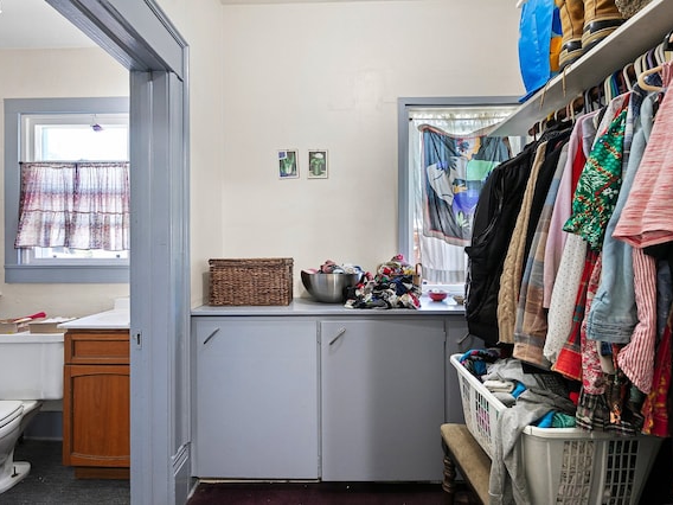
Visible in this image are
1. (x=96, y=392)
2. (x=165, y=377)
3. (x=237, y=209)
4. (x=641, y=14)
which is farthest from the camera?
(x=237, y=209)

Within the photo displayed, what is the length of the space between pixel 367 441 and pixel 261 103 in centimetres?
197

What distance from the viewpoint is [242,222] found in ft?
8.28

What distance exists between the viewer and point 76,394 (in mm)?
2106

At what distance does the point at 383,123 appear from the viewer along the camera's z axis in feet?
8.27

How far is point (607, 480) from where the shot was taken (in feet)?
3.58

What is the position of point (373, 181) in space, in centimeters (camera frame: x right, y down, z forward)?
(22, -43, 252)

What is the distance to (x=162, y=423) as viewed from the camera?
174 centimetres

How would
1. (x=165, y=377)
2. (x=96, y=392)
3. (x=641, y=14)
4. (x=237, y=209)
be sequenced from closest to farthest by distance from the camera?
(x=641, y=14), (x=165, y=377), (x=96, y=392), (x=237, y=209)

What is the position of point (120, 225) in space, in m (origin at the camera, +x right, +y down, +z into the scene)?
(-1.39, -0.17, 2.64)

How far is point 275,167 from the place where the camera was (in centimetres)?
252

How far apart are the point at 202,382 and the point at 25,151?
195cm

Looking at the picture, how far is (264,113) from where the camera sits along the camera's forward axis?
2502mm

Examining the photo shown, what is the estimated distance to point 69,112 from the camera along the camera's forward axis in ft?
8.56

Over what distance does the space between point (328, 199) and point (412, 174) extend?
54 centimetres

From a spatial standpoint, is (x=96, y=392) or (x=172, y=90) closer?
(x=172, y=90)

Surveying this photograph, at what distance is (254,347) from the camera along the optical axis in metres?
1.99

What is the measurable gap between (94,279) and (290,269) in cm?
135

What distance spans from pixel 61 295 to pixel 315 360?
1.79 m

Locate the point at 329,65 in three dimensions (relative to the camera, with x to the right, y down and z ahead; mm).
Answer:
(-40, -1122, 2502)

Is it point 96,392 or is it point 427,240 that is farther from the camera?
point 427,240

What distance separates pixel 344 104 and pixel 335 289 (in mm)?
1137

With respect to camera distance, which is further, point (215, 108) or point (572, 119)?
point (215, 108)
